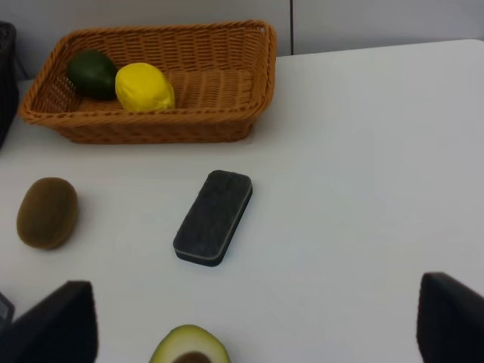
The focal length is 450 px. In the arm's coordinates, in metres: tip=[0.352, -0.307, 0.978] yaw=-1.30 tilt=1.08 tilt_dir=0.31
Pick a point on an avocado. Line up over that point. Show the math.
Avocado: pixel (188, 345)
Going straight down, the gripper lands: below the image
Offset right in the image ≈ -0.066 m
Offset up in the image ≈ 0.079 m
Image right, in the arm's axes = (cos(yaw), sin(yaw)) = (cos(-1.30), sin(-1.30)) = (0.267, -0.964)
Image up, in the arm's axes = (-sin(yaw), cos(yaw)) = (0.964, 0.267)
Move = offset right × image right + offset up × image up = -0.066 × (0.267, -0.964) + 0.079 × (0.964, 0.267) = (0.059, 0.085) m
Target = tip + move = (0.352, -0.307) + (0.059, 0.085) = (0.411, -0.222) m
Distance to move = √(0.059² + 0.085²) = 0.103 m
Already lined up (within 0.02 m)? 0.103 ≥ 0.02, so no
